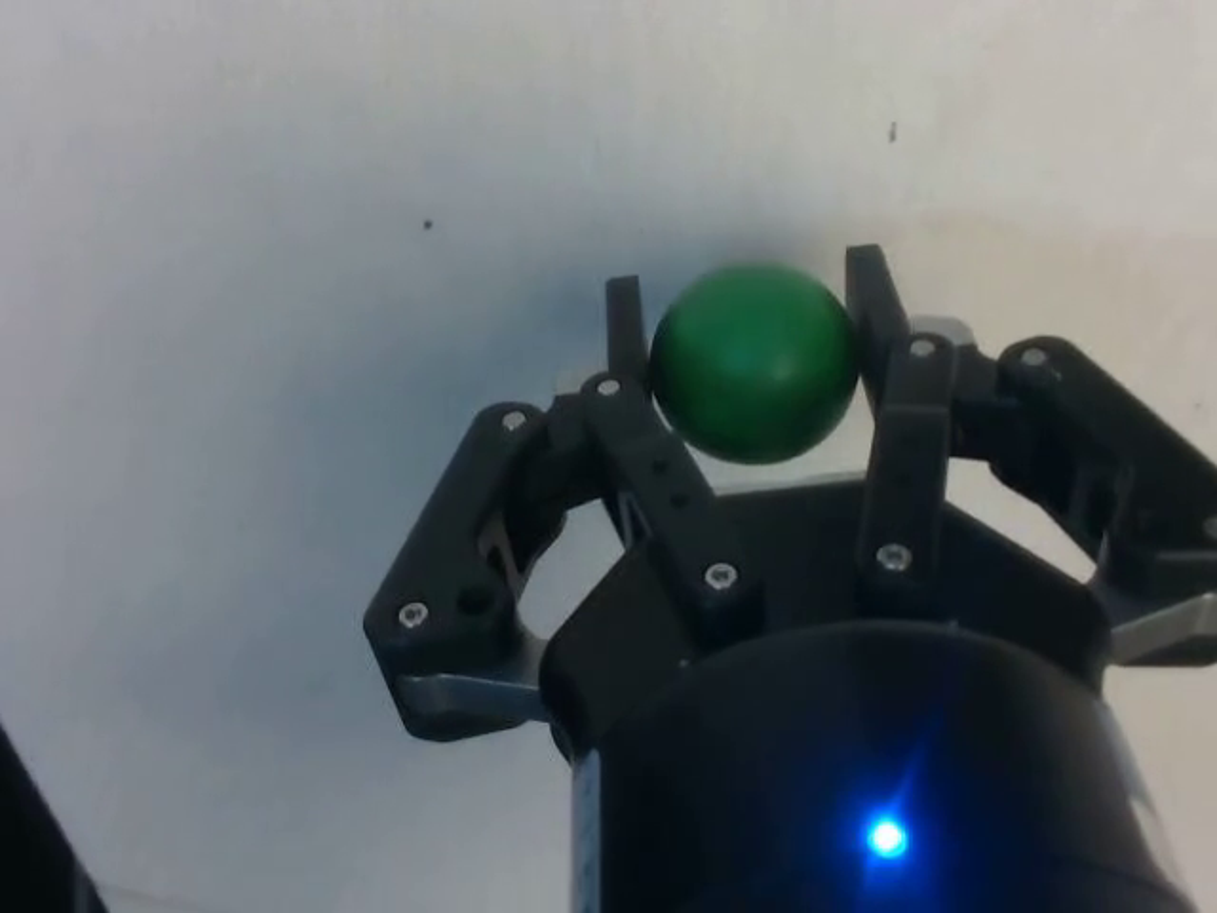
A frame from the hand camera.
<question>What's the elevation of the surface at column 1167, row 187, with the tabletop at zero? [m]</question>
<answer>0.000 metres</answer>
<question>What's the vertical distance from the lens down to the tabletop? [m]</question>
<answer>0.262 metres</answer>
